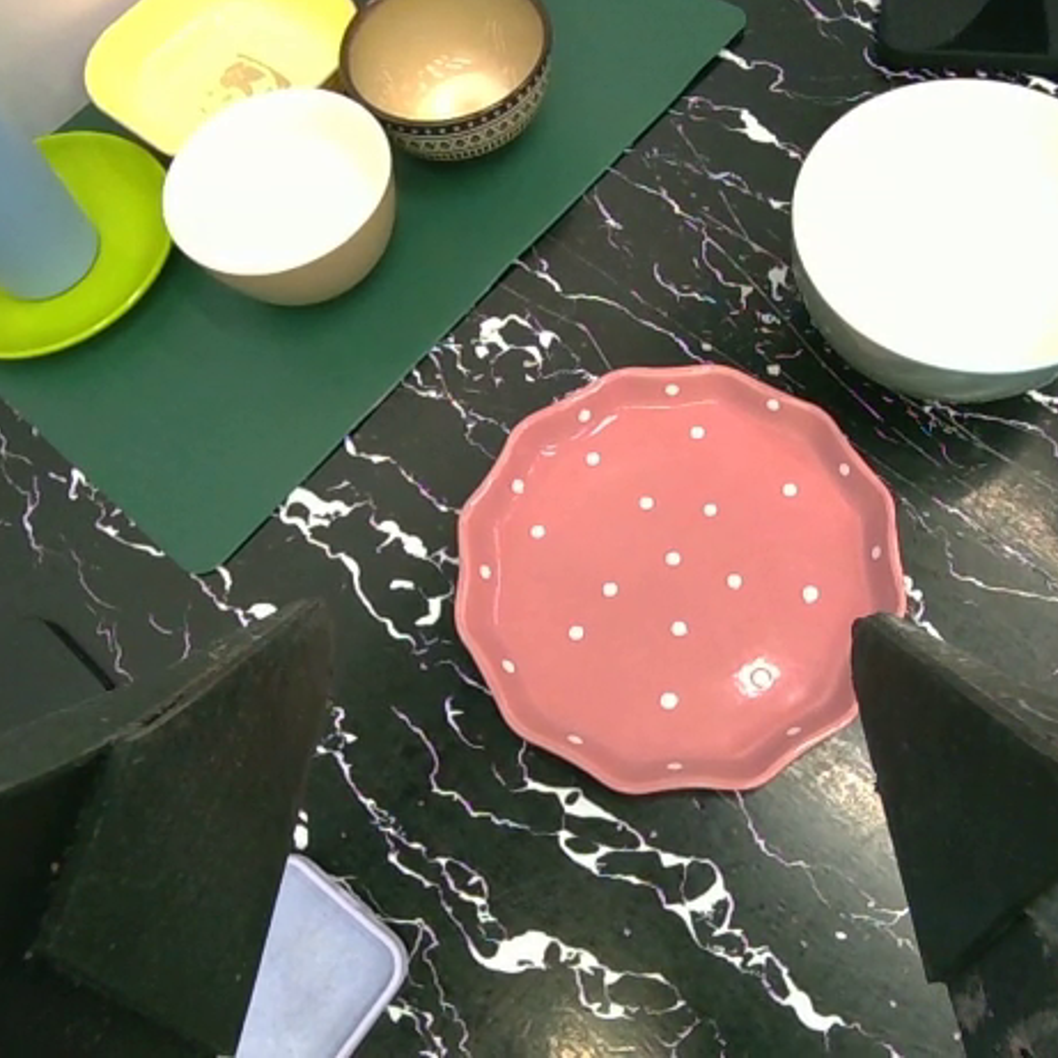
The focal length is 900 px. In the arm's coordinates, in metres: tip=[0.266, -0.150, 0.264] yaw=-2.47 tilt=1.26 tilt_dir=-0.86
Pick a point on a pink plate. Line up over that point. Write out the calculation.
Pink plate: at (680, 535)
Going straight down, the gripper lands at: (651, 783)
Offset right in the image ~ 0.014 m
Offset up in the image ~ 0.110 m
Image right, in the arm's axes = (cos(yaw), sin(yaw)) = (cos(-2.47), sin(-2.47)) = (-0.783, -0.622)
Image up, in the arm's axes = (-sin(yaw), cos(yaw)) = (0.622, -0.783)
Move = offset right * image right + offset up * image up = 0.014 * (-0.783, -0.622) + 0.110 * (0.622, -0.783) = (0.057, -0.095) m
Target = tip + move = (0.266, -0.150) + (0.057, -0.095) = (0.323, -0.245) m
Length of the move = sqrt(0.057**2 + (-0.095)**2) = 0.111 m
Lined up before moving (within 0.02 m)? 0.111 >= 0.02, so no
